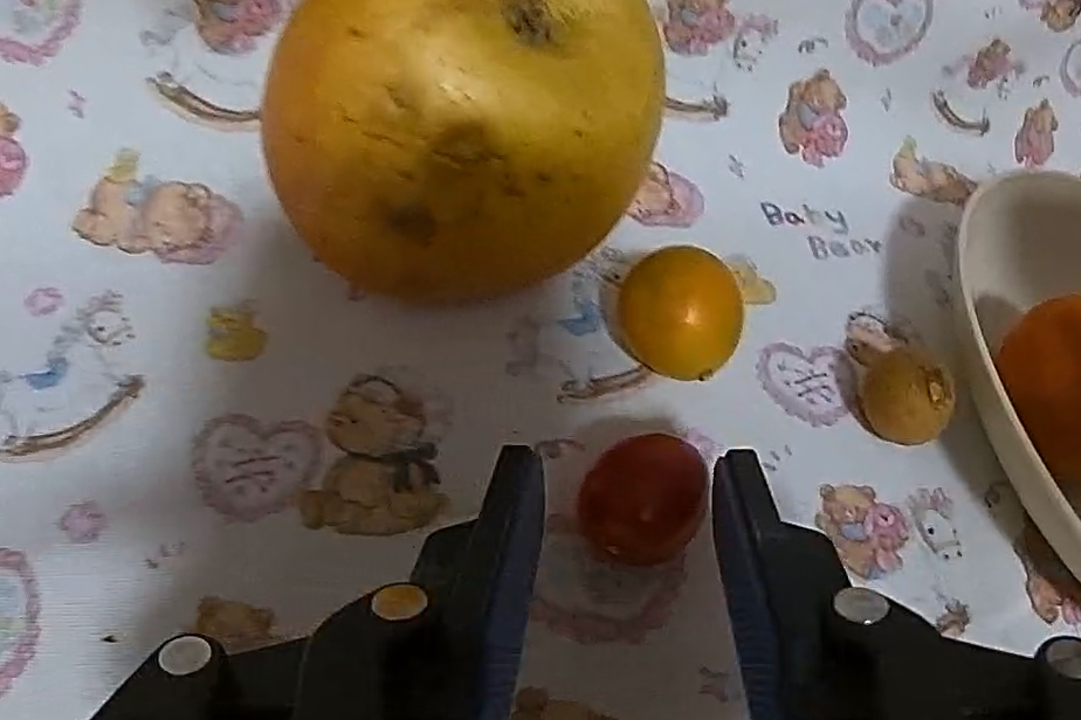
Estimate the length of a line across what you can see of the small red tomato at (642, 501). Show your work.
Real span ≈ 2.5 cm
Edge pixels: (642, 434), (642, 567)
Span in the image = 567 − 434 = 133 px
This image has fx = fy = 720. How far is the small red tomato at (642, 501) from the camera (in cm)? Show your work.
Distance = focal length × real span ÷ span in the image = 720 × 2.5 ÷ 133 = 13.5 cm
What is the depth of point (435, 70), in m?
0.113
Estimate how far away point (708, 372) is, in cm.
16.2
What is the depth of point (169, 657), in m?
0.064
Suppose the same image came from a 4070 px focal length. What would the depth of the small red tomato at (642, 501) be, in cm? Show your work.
Distance = focal length × real span ÷ span in the image = 4070 × 2.5 ÷ 133 = 76.5 cm
